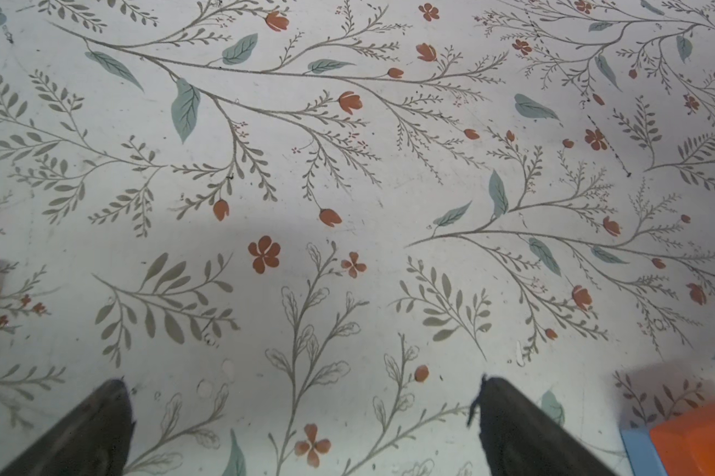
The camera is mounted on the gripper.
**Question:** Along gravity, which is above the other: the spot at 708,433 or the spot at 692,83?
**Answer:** The spot at 708,433.

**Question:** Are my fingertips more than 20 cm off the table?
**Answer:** No.

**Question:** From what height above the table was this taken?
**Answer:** Approx. 18.1 cm.

